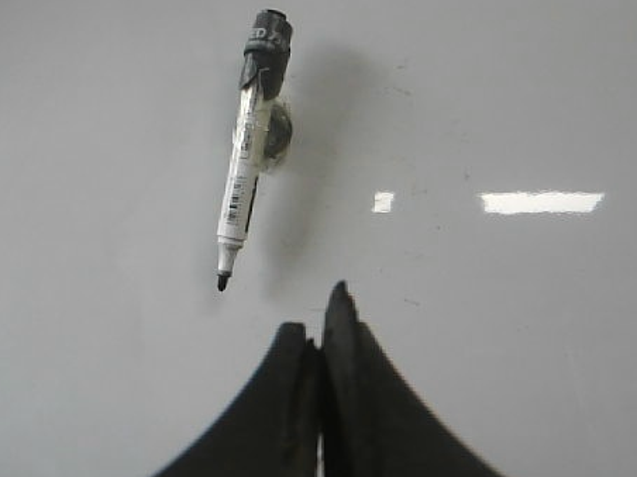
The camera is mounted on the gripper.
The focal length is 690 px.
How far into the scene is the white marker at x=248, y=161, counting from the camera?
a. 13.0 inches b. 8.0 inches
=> a
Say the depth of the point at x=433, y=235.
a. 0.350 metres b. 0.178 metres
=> a
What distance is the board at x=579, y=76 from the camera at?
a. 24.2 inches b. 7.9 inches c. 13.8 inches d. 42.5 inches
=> c
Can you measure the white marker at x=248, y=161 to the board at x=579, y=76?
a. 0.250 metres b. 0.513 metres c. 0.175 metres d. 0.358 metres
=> c
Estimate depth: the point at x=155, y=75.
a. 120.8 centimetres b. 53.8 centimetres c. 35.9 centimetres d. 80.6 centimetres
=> c
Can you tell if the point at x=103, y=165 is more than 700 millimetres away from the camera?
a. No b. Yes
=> a
